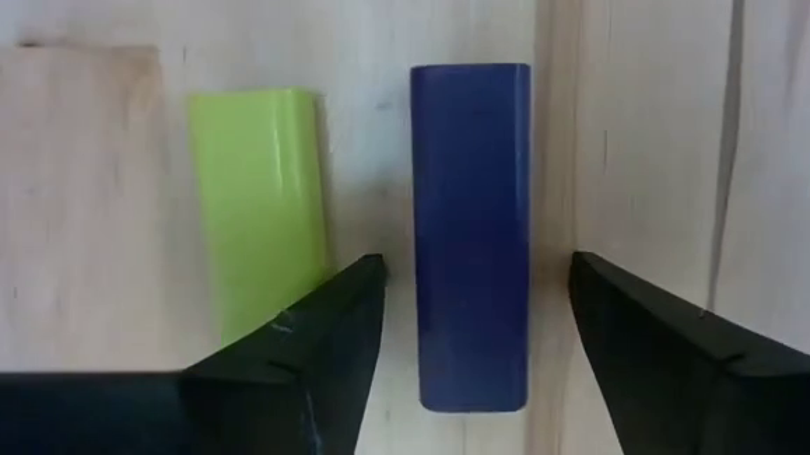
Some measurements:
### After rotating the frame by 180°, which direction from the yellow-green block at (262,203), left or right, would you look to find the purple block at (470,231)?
left

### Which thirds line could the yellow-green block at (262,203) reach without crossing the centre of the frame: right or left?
left

